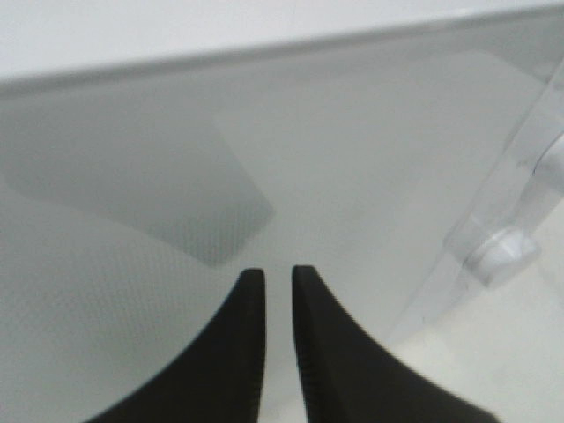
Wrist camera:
I want to know how far point column 379, row 366 is from point column 403, row 400. Give it in metres.
0.011 meters
From this vantage point, how far off is point column 403, row 400?
A: 0.037 meters B: 0.022 meters C: 0.013 meters D: 0.061 meters
D: 0.061 meters
Roughly how far is point column 248, row 348 from point column 206, row 405 in the actual scene (metres)?
0.020 meters
What's the camera depth reading for point column 345, row 346?
A: 0.079 meters B: 0.036 meters
A: 0.079 meters
Find the distance between point column 206, row 405 and the camera.
A: 0.032 meters B: 0.062 meters
B: 0.062 meters
In this picture, how far from the camera is point column 204, row 346?
A: 0.039 meters B: 0.168 meters C: 0.081 meters D: 0.349 meters
C: 0.081 meters
